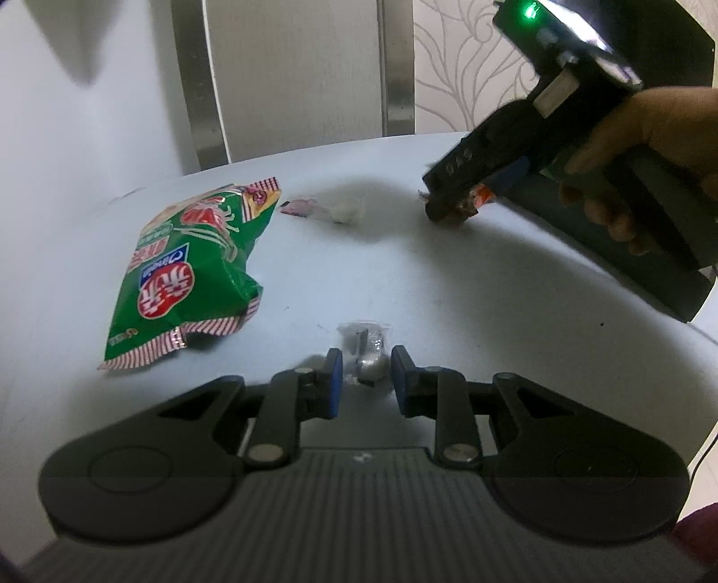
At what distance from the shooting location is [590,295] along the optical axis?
0.203 m

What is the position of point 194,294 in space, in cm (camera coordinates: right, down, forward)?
(-8.4, 0.8, 15.0)

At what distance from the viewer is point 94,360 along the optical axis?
0.566ft

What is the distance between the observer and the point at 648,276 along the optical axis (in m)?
0.198

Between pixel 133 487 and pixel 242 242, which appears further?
pixel 242 242

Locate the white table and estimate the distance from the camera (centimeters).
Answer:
(449, 292), 21.5 centimeters

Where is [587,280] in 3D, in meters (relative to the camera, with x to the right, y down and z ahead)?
(0.172, 0.002, 0.216)

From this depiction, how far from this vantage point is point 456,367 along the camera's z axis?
169 millimetres

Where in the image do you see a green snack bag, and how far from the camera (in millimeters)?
(193, 274), 148 millimeters

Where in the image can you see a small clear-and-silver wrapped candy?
(368, 352)

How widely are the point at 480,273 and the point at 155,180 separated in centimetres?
60.6

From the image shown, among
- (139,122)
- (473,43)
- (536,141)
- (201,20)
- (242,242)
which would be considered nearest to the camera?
(536,141)

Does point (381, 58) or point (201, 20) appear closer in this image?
point (201, 20)

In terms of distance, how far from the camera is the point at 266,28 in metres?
0.398

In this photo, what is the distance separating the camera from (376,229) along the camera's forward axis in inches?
10.89

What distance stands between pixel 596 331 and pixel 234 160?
1.849ft

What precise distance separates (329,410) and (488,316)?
5.00 inches

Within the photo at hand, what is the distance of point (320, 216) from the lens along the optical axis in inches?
11.77

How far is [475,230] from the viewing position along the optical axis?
0.892ft

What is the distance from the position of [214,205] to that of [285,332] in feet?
0.280

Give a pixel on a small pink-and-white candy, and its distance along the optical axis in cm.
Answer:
(323,210), 30.8 cm
